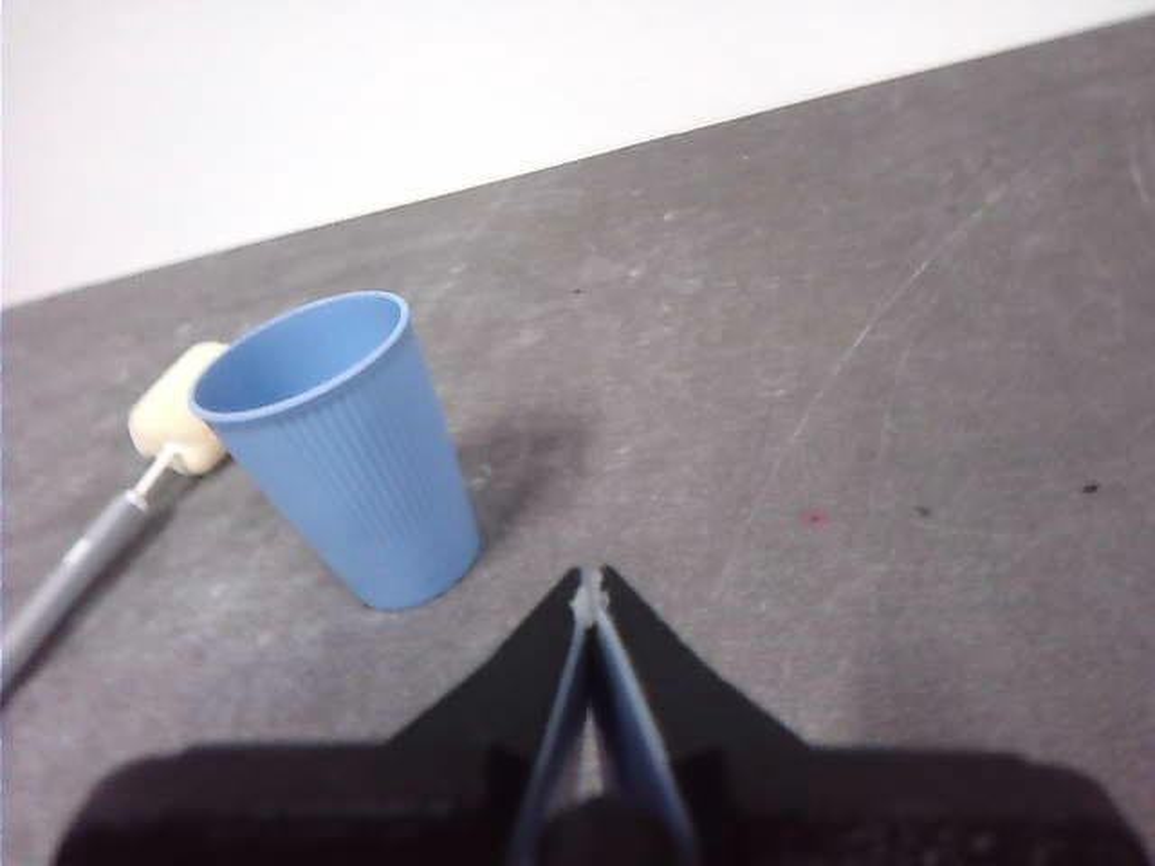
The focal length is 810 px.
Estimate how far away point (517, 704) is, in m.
0.086
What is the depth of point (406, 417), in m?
0.287
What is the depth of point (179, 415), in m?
0.448
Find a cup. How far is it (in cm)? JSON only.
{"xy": [343, 444], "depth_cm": 27.1}
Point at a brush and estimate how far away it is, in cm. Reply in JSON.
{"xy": [127, 497], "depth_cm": 42.2}
